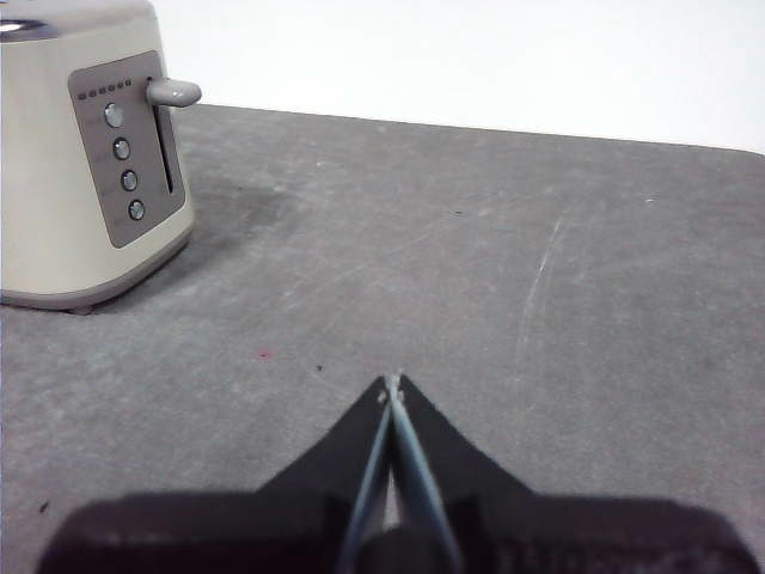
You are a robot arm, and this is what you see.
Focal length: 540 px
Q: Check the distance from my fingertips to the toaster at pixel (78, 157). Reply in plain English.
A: roughly 28.2 cm
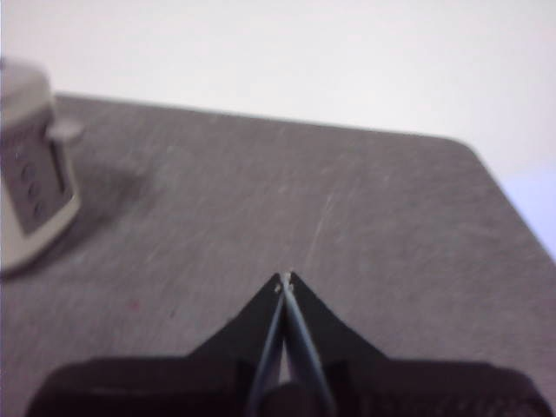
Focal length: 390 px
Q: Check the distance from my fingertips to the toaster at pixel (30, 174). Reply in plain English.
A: roughly 33.5 cm
